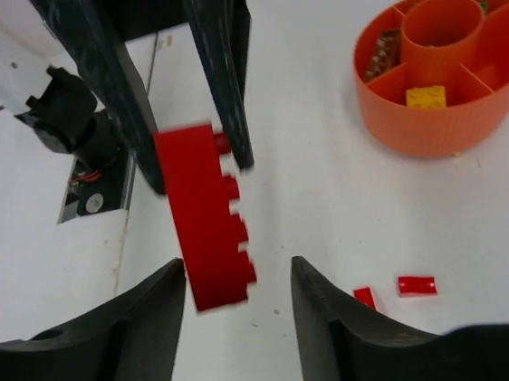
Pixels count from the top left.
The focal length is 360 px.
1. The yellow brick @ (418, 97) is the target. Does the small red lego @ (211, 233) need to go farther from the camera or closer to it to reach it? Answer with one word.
farther
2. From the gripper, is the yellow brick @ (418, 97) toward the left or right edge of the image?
right
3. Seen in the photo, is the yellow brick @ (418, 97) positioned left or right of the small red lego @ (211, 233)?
right
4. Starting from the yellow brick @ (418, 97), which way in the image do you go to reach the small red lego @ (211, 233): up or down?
down
